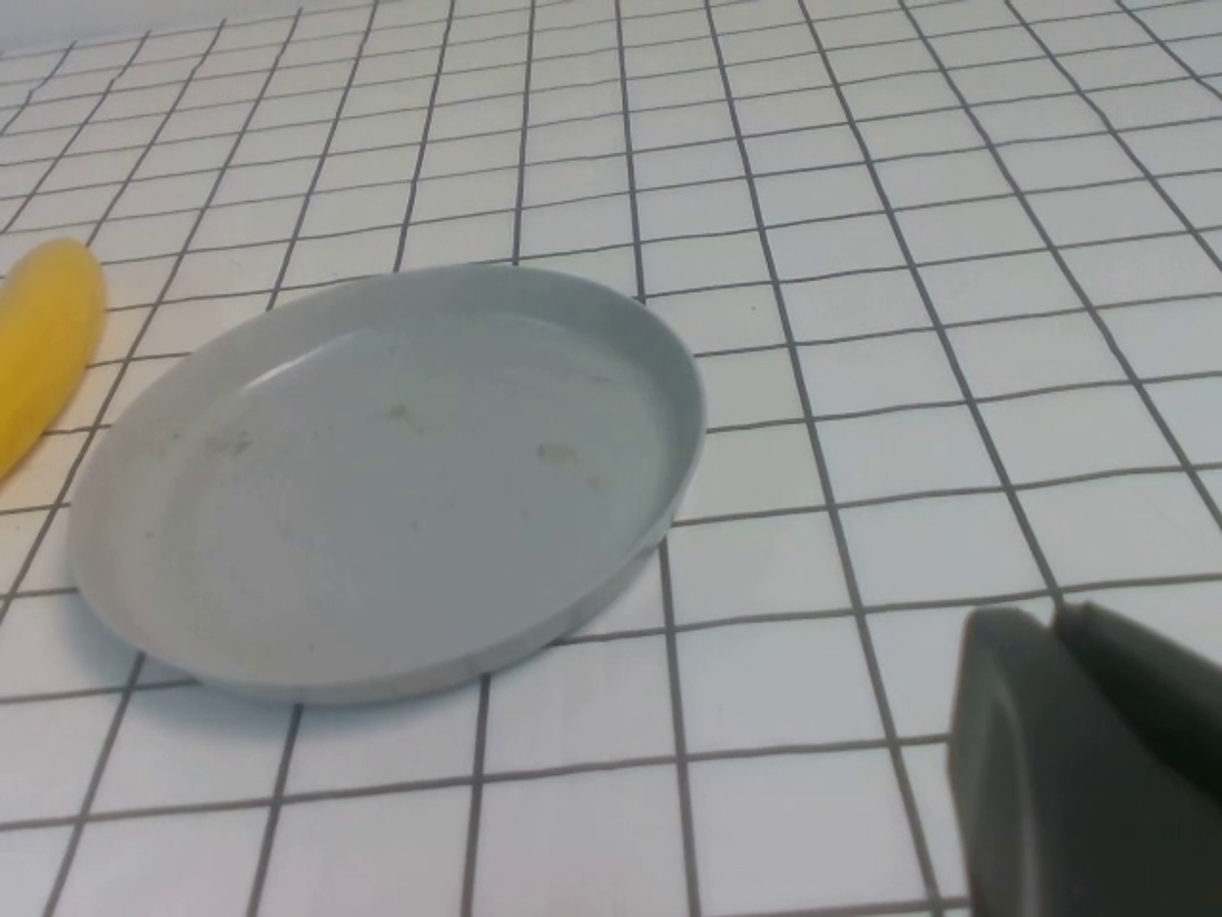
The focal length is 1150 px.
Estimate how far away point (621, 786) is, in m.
0.269
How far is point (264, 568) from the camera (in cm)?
34.1
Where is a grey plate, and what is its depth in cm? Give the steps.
Pixel: (401, 478)
Opposite edges: (89, 597), (695, 376)
Apparent size = sqrt((695 - 89)^2 + (597 - 376)^2) = 645 px
Actual size: about 18.6 cm
Depth = focal length * actual size / apparent size = 1150 * 18.6 / 645 = 33.2 cm
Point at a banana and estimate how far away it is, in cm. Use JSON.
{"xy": [52, 297], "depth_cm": 43.1}
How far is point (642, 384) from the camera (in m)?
0.373
